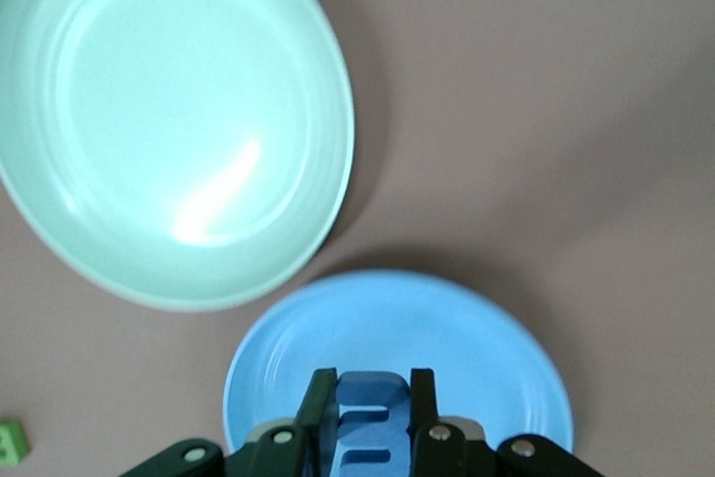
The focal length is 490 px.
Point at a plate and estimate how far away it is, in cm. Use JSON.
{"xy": [395, 321], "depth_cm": 26.3}
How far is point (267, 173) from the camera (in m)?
0.255
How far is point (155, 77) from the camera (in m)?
0.249
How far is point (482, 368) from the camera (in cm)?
26.3
